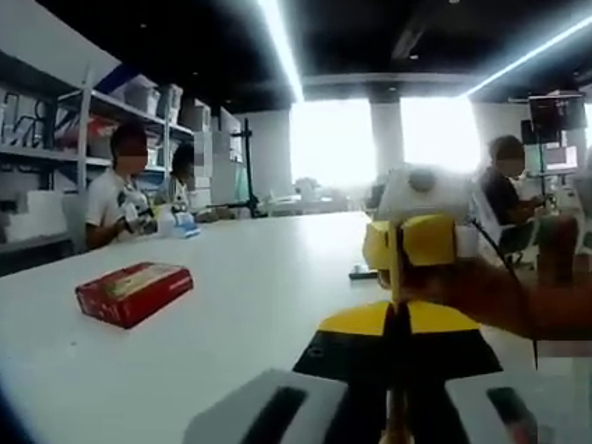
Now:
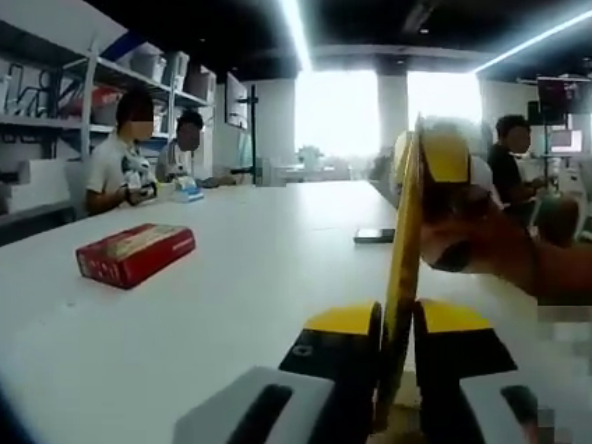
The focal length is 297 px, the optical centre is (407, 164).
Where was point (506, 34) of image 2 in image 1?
[494, 55]
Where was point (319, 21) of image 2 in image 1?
[309, 51]
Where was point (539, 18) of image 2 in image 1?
[527, 36]
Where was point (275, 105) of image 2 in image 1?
[270, 137]
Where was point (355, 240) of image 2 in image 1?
[351, 277]
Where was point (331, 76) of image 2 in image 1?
[324, 105]
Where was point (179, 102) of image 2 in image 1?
[174, 135]
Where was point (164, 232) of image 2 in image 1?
[161, 271]
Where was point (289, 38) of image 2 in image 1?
[281, 69]
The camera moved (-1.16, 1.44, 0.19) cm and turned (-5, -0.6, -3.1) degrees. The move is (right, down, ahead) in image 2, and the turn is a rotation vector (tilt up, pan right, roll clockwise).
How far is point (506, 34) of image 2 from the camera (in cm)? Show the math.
In image 1: (494, 55)
Lens distortion: too large to triangulate
Estimated depth ~ 434.9 cm
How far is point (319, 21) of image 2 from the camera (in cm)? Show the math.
In image 1: (309, 51)
Lens distortion: too large to triangulate
Estimated depth ~ 376.8 cm
